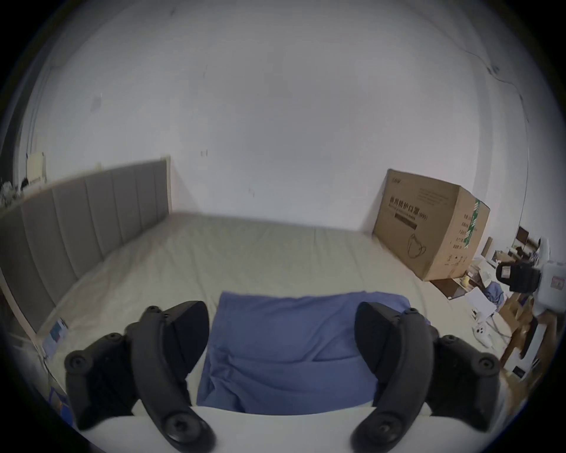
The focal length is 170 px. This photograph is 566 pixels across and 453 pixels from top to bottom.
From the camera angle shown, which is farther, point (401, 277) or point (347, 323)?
point (401, 277)

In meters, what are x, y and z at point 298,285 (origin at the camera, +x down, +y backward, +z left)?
(0.197, -0.548, -0.052)

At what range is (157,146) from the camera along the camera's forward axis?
0.86 meters

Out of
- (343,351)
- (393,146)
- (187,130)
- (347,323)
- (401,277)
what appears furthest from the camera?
(393,146)

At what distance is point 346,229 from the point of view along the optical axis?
117.4 centimetres

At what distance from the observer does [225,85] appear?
755mm

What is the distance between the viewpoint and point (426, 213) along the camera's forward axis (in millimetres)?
660

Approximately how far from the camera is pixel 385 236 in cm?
101.4

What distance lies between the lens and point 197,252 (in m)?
0.63

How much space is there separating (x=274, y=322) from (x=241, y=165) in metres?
0.89

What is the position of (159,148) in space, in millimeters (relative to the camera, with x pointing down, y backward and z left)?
(-542, -871, 852)

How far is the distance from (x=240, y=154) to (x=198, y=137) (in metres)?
0.31

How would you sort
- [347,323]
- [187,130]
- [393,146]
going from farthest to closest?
[393,146] > [187,130] > [347,323]

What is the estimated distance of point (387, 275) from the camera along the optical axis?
2.147 ft

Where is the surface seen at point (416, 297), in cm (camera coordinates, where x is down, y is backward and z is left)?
(28.8, -50.7, -54.5)

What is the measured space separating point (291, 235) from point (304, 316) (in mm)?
530

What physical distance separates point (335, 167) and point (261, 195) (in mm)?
506

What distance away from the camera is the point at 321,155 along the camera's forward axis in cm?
97.1

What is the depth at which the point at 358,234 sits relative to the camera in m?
1.09

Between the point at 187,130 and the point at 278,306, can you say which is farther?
the point at 187,130

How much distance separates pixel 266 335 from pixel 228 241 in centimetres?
50.3

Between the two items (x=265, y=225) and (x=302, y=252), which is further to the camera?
(x=265, y=225)

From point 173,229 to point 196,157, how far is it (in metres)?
0.48
